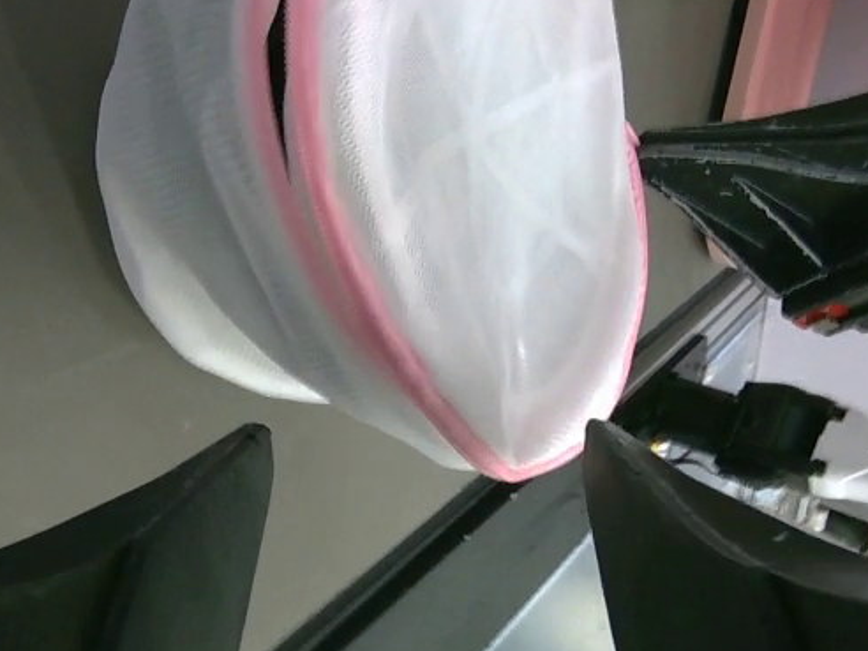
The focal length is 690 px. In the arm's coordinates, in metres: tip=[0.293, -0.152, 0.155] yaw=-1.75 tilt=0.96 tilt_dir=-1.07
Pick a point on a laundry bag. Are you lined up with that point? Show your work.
Laundry bag: pixel (369, 170)
Going straight down, the gripper lands at: (377, 418)
Offset right in the image ≈ -0.002 m
Offset up in the image ≈ 0.056 m
Image right, in the arm's axes = (cos(yaw), sin(yaw)) = (cos(-1.75), sin(-1.75)) = (-0.178, -0.984)
Image up, in the arm's axes = (-sin(yaw), cos(yaw)) = (0.984, -0.178)
Move = offset right * image right + offset up * image up = -0.002 * (-0.178, -0.984) + 0.056 * (0.984, -0.178) = (0.055, -0.008) m
Target = tip + move = (0.293, -0.152) + (0.055, -0.008) = (0.348, -0.160) m
Distance to move = sqrt(0.055^2 + (-0.008)^2) = 0.056 m
Lined up (within 0.02 m)? 0.056 >= 0.02, so no
